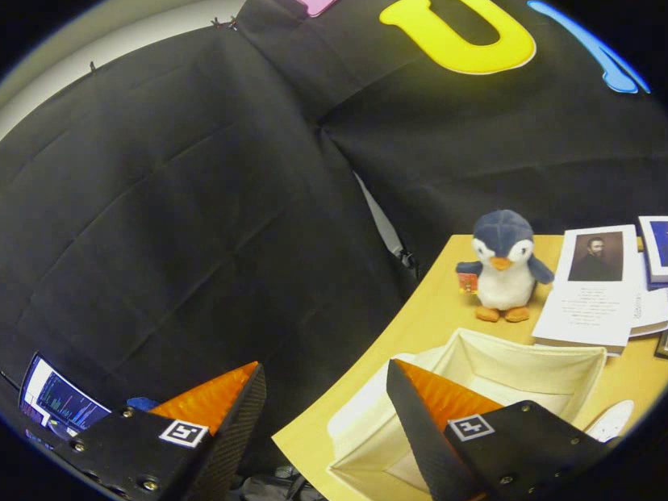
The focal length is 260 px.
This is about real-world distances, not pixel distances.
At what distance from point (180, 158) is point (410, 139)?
69.0 cm

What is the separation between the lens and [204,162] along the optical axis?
0.71 metres

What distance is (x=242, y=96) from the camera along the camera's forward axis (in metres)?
0.74

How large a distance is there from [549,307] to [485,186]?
17.10 inches

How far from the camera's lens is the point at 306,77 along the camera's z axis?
733 millimetres

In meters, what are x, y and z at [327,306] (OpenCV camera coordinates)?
(-0.021, 0.238, 0.953)

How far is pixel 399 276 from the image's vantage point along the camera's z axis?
110.0 centimetres

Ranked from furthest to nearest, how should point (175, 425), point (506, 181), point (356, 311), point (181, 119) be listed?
point (356, 311), point (181, 119), point (506, 181), point (175, 425)

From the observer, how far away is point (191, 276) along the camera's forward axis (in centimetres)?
71.8

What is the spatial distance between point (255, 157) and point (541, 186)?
0.83m

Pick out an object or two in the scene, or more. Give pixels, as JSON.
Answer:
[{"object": "book cover", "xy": [590, 287]}]

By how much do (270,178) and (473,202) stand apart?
2.068 ft

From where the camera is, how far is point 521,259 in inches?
12.86

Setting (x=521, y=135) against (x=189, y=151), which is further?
(x=189, y=151)

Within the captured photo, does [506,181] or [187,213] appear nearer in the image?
[506,181]

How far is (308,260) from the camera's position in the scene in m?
0.91

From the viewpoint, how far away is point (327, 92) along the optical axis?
29.01 inches

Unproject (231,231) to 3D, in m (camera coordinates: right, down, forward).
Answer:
(-0.318, -0.071, 0.777)
